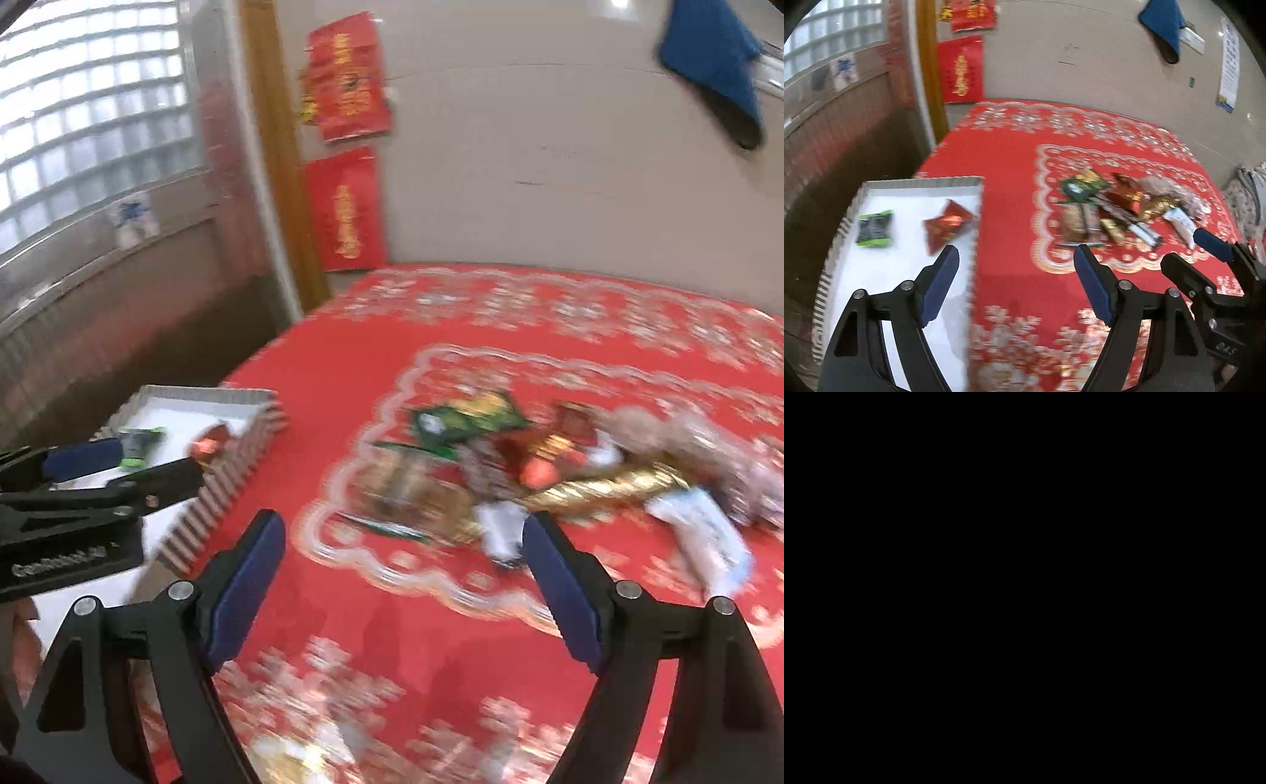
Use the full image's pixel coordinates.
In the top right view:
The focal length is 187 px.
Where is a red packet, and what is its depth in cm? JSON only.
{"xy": [947, 224], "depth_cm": 20.8}
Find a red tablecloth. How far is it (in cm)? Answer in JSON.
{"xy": [1013, 169], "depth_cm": 33.6}
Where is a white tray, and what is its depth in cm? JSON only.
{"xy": [916, 182], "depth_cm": 26.0}
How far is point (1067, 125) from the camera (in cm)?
47.7
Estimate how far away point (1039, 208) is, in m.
0.276
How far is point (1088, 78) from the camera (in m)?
0.528
